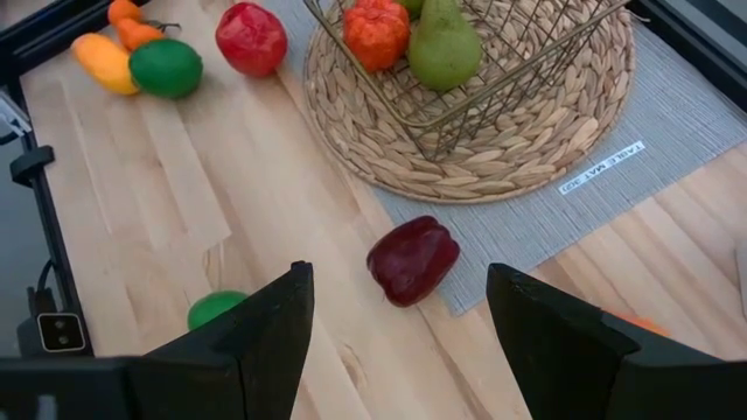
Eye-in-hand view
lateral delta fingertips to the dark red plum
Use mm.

About 25 mm right.

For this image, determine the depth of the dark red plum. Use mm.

The dark red plum sits about 329 mm away.

